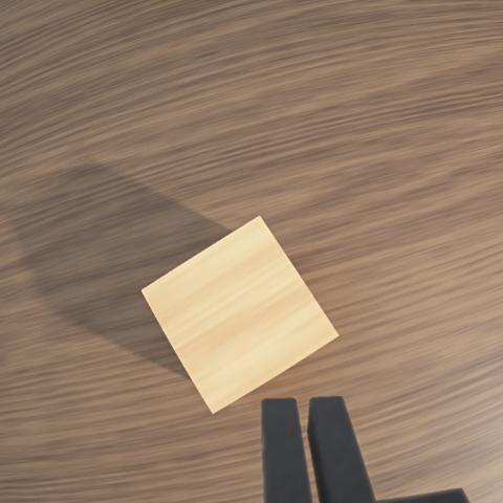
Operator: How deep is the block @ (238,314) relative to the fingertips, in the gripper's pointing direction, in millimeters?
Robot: 67
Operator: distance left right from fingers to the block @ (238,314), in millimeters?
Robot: 15 left
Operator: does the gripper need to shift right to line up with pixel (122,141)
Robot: no
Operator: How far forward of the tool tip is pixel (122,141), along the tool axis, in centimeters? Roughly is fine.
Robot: 17
